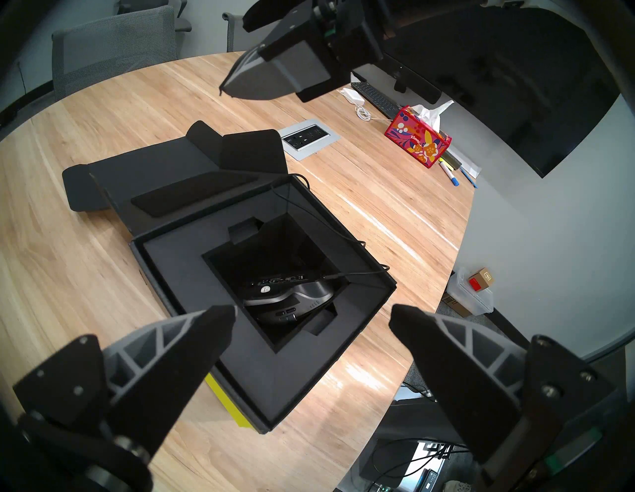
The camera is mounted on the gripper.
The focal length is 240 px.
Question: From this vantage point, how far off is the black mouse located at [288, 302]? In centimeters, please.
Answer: The black mouse located at [288, 302] sits about 26.0 cm away.

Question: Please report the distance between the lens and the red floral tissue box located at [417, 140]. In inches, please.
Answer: Its depth is about 34.6 in.

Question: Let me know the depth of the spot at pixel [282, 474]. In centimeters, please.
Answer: Its depth is about 26.5 cm.

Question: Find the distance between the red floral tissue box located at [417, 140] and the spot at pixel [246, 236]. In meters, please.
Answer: Somewhere around 0.847 m.

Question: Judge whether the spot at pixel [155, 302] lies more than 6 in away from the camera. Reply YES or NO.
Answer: YES.

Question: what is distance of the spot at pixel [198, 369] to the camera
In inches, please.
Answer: It's 3.1 in away.

